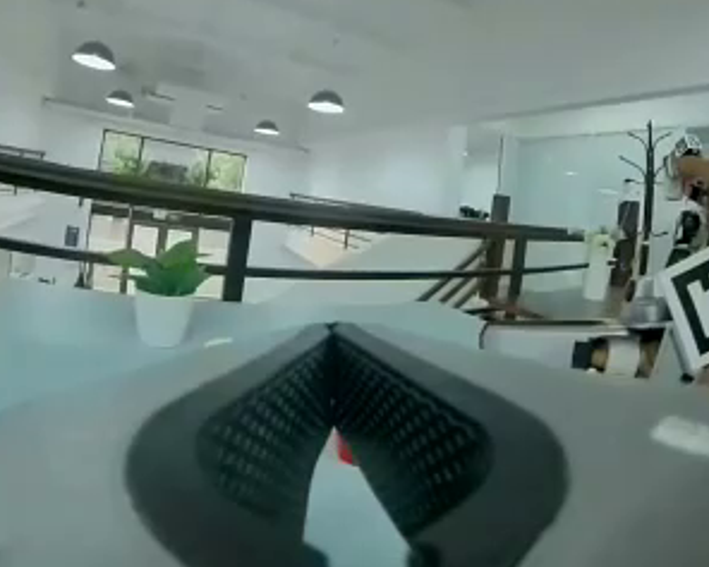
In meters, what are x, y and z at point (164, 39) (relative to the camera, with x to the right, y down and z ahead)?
(-3.154, -3.788, 4.443)

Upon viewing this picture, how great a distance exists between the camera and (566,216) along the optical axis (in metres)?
4.966

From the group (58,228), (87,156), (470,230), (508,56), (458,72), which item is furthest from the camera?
(58,228)

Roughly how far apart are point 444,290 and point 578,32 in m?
3.071

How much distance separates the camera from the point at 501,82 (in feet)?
12.241

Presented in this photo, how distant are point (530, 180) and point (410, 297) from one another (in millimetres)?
3392

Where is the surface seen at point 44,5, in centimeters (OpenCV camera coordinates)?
(-469.1, -370.8, 312.5)

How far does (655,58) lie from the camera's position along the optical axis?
233.1 centimetres

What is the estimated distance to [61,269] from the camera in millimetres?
6091

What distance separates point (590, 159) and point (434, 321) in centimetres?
508.4

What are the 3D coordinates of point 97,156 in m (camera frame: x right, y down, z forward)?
(-4.626, -1.971, 5.270)

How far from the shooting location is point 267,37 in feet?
15.053

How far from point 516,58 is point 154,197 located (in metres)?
4.270

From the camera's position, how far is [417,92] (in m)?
4.882

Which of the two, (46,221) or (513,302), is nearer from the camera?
(513,302)

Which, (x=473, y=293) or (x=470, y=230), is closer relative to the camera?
(x=470, y=230)

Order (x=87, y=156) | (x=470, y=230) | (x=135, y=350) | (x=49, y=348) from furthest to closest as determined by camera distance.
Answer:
(x=87, y=156) > (x=470, y=230) > (x=135, y=350) > (x=49, y=348)

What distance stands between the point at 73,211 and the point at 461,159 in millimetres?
7450

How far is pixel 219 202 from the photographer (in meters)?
0.979

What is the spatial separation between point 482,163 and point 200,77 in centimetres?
523.7

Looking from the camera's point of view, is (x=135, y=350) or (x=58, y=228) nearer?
(x=135, y=350)

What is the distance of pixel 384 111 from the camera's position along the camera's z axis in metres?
5.423

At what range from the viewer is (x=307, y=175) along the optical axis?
653.5 cm
